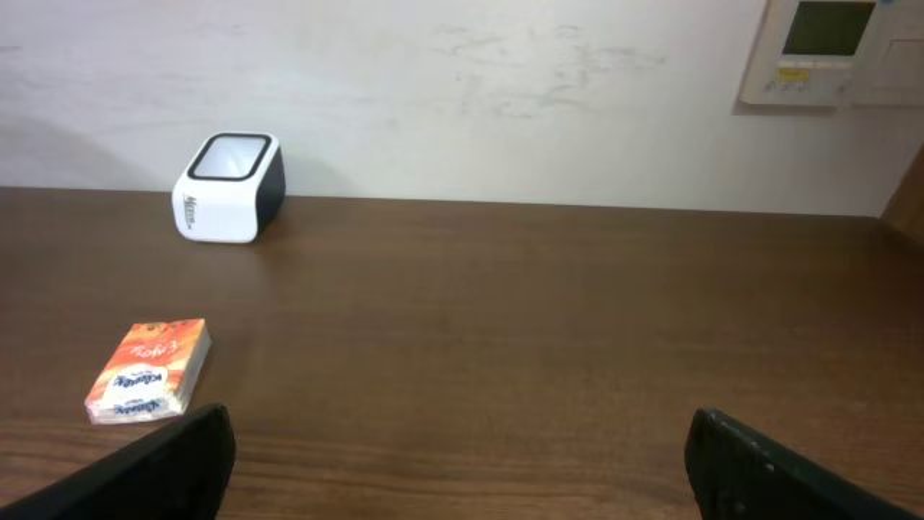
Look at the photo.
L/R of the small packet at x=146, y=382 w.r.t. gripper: left
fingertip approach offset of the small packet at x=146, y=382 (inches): 6.2
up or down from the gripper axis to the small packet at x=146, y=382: down
